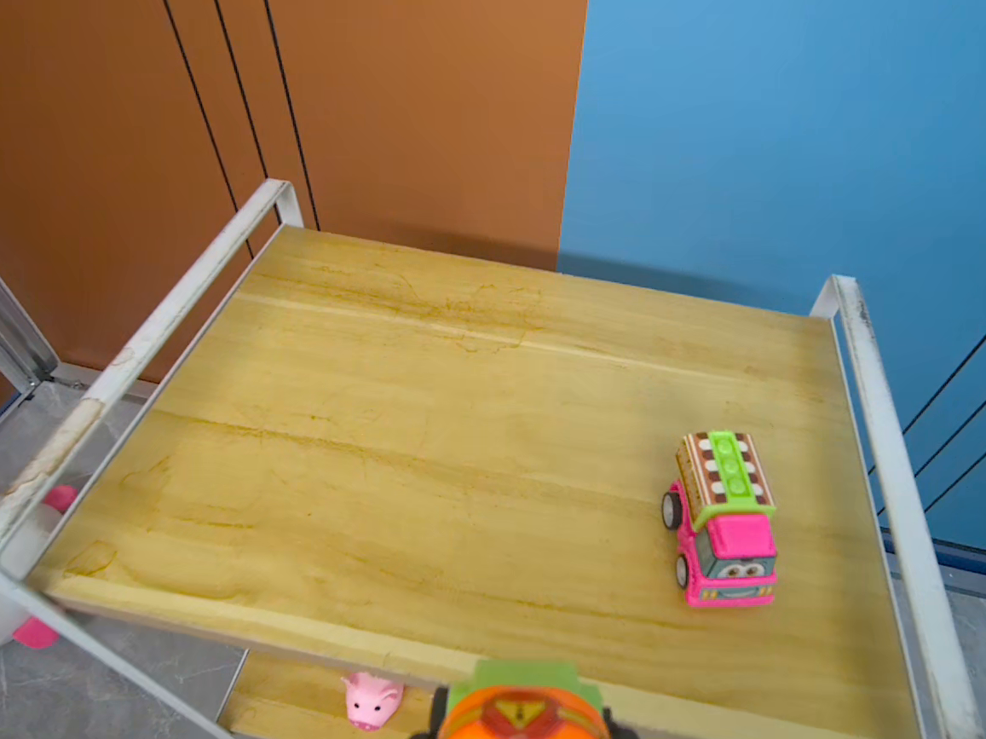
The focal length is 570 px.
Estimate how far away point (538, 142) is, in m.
0.389
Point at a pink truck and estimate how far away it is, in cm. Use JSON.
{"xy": [716, 503], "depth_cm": 18.3}
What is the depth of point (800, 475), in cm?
23.3
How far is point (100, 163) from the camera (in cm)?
48.0
